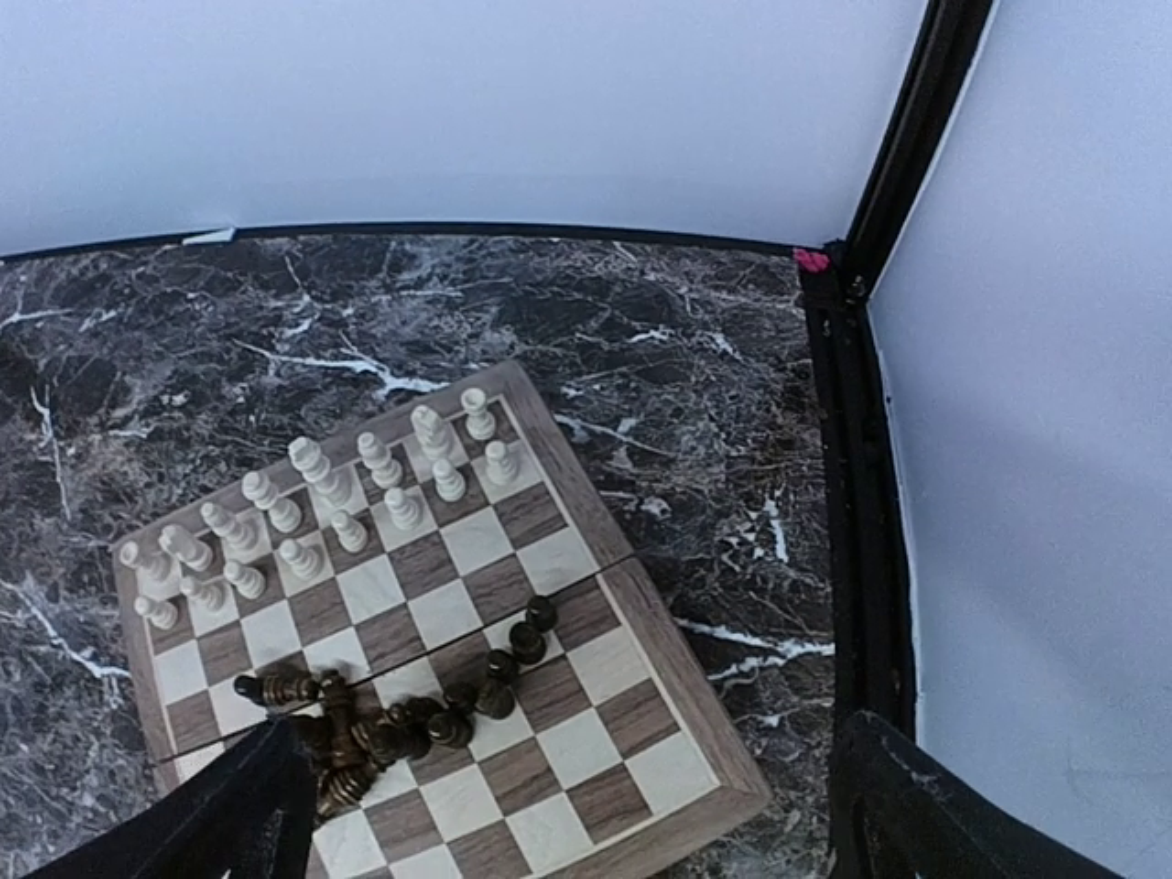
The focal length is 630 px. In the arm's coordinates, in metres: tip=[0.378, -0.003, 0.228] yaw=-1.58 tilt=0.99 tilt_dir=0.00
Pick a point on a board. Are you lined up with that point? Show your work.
Board: pixel (563, 788)
Spot straight below the gripper: (576, 773)
Offset right in the image ≈ -0.006 m
Offset up in the image ≈ -0.007 m
Image right, in the arm's axes = (cos(yaw), sin(yaw)) = (cos(-1.58), sin(-1.58)) = (-0.009, -1.000)
Image up, in the arm's axes = (-sin(yaw), cos(yaw)) = (1.000, -0.009)
Move = offset right * image right + offset up * image up = -0.006 * (-0.009, -1.000) + (-0.007) * (1.000, -0.009) = (-0.007, 0.006) m
Target = tip + move = (0.378, -0.003) + (-0.007, 0.006) = (0.371, 0.003) m
Length of the move = sqrt((-0.007)^2 + 0.006^2) = 0.009 m
Lined up (within 0.02 m)? 0.009 < 0.02, so yes
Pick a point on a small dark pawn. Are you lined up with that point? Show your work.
Small dark pawn: pixel (495, 700)
Spot straight below the gripper: (576, 773)
Offset right in the image ≈ -0.037 m
Offset up in the image ≈ 0.034 m
Image right, in the arm's axes = (cos(yaw), sin(yaw)) = (cos(-1.58), sin(-1.58)) = (-0.009, -1.000)
Image up, in the arm's axes = (-sin(yaw), cos(yaw)) = (1.000, -0.009)
Move = offset right * image right + offset up * image up = -0.037 * (-0.009, -1.000) + 0.034 * (1.000, -0.009) = (0.034, 0.037) m
Target = tip + move = (0.378, -0.003) + (0.034, 0.037) = (0.412, 0.034) m
Length of the move = sqrt(0.034^2 + 0.037^2) = 0.050 m
Lined up (within 0.02 m)? 0.050 >= 0.02, so no
